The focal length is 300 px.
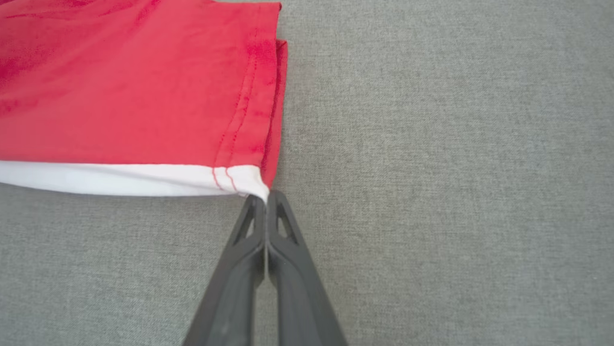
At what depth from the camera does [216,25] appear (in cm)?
18.1

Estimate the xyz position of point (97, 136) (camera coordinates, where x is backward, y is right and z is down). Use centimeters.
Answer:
(-15.4, -11.8, -2.1)

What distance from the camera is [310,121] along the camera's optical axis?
0.549ft

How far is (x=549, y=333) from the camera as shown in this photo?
0.139m

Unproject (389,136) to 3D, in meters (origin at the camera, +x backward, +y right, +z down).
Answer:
(-0.164, 0.044, -0.020)

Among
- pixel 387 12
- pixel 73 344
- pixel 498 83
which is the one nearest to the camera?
pixel 73 344

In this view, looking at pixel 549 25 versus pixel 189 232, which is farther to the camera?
pixel 549 25

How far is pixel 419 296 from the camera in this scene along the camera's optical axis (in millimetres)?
143

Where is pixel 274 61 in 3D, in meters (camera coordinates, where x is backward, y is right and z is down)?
(-0.171, -0.019, -0.065)

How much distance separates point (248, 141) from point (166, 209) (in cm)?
5.8

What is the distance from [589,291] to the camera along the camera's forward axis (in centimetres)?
14.3

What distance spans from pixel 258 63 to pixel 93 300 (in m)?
0.158

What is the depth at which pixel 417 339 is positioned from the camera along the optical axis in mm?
139

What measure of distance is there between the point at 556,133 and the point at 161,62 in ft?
0.746

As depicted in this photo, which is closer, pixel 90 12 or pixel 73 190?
pixel 73 190

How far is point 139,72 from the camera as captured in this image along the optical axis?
170 mm

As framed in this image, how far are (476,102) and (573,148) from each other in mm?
53

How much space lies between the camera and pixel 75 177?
150mm

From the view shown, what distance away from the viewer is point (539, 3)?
0.204m

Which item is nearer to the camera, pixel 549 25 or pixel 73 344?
pixel 73 344

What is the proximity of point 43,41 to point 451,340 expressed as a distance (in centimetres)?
29.5

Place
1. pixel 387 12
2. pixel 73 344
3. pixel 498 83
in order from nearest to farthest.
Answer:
pixel 73 344 → pixel 498 83 → pixel 387 12

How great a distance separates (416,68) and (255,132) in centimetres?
10.3
